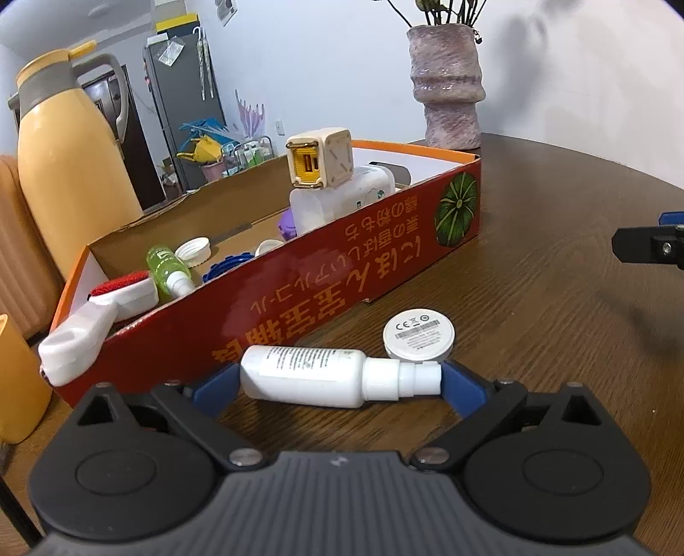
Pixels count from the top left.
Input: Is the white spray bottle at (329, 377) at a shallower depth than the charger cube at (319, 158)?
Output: Yes.
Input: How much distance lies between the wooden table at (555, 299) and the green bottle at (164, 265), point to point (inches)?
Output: 12.6
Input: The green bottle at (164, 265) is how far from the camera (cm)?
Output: 26.2
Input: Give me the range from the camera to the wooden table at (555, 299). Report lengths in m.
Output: 0.184
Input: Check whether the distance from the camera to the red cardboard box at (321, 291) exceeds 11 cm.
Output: Yes.
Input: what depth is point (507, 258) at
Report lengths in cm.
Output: 23.2
